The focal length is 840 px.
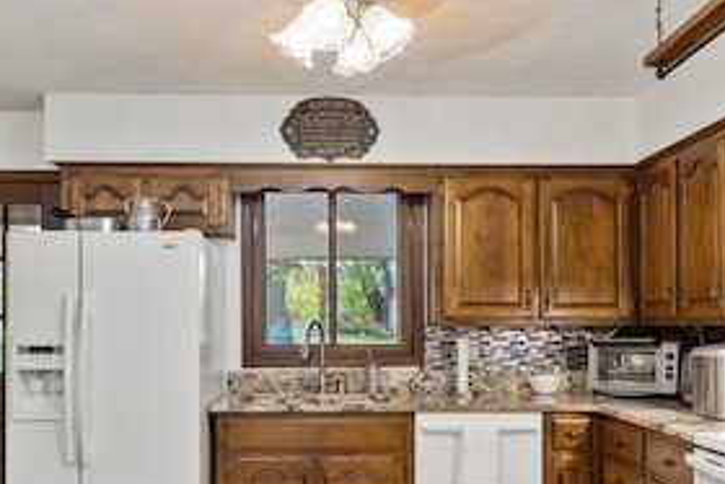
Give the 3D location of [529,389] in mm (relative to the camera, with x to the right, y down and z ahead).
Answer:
(882, 789, 4442)

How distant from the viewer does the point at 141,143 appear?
13.9ft

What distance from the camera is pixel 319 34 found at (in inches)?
98.1

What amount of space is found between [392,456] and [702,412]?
1.36 m

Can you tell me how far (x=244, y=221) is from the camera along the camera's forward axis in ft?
14.9

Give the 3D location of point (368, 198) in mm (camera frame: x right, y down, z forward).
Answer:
(30, -226, 4588)

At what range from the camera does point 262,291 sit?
453 cm

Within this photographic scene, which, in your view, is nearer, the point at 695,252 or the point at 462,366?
the point at 695,252

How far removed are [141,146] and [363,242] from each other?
49.3 inches

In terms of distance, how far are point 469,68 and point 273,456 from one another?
1976 mm

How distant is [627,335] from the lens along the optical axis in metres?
4.56

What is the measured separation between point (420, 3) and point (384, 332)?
1966mm

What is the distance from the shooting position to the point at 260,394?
174 inches

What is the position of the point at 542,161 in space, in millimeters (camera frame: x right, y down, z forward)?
(908, -395, 4365)

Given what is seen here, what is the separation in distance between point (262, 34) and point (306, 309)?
162 cm

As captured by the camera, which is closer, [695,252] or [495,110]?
[695,252]

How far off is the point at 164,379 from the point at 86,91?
152 centimetres

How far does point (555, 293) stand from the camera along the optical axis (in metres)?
4.29

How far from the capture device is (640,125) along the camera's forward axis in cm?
434

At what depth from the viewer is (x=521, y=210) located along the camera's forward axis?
14.2ft
